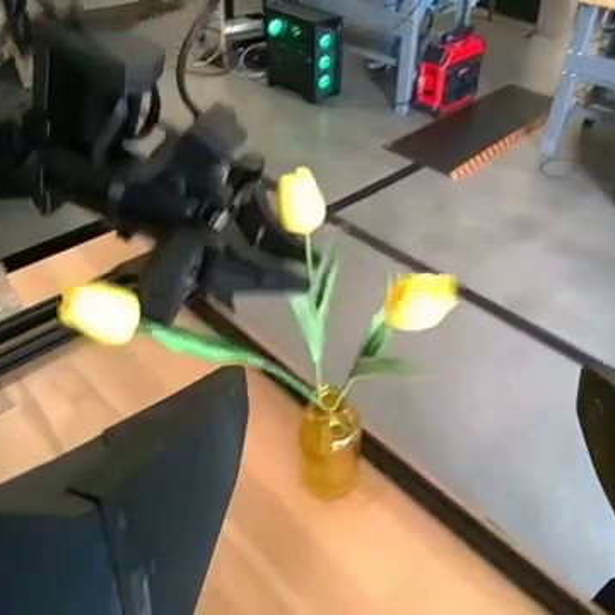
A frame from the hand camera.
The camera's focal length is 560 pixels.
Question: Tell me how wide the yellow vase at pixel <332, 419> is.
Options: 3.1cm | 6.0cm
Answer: 6.0cm

